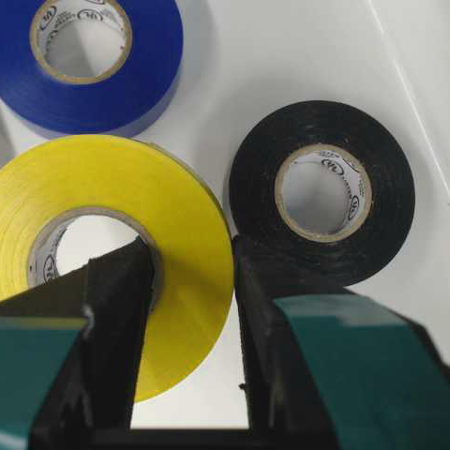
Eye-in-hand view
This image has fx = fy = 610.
From the image, the width of the black tape at x=254, y=187 is estimated at 0.069 m.
Measured from the camera, the blue tape at x=149, y=57 is 0.225 m away.
In the real scene, the yellow tape at x=188, y=216 and the black tape at x=254, y=187 are separated by 0.083 m, point to point.
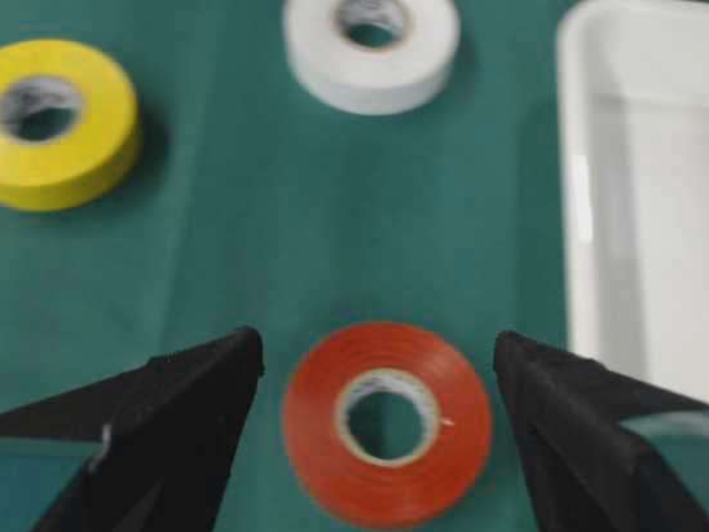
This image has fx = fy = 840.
From the image, the width of the red tape is estimated at 0.075 m.
Measured from the camera, the case is 0.375 m away.
In the real scene, the red tape at x=386, y=486 and the case at x=699, y=193 are separated by 0.198 m, point to point.
